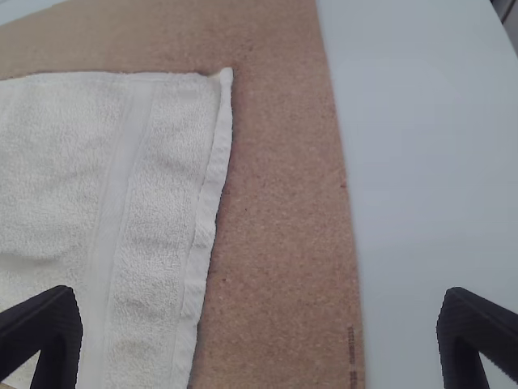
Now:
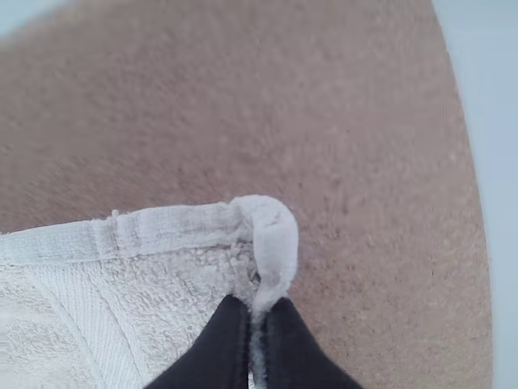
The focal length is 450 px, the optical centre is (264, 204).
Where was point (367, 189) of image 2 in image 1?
[263, 39]
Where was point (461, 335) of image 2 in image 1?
[315, 116]
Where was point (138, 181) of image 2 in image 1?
[159, 33]
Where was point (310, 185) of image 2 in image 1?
[236, 36]
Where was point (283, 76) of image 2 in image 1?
out of view
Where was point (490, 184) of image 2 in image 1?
[332, 42]
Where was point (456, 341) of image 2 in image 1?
[311, 119]
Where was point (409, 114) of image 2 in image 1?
[289, 12]
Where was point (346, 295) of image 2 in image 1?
[246, 83]
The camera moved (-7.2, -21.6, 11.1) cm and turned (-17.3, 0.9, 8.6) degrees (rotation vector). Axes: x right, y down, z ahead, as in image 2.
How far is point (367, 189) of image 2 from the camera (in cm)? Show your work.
In image 1: (263, 39)
Lens distortion: too large to triangulate
Estimated depth ≈ 16.8 cm
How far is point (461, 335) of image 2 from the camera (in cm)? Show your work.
In image 1: (315, 116)
Lens distortion: too large to triangulate
Estimated depth ≈ 17.1 cm
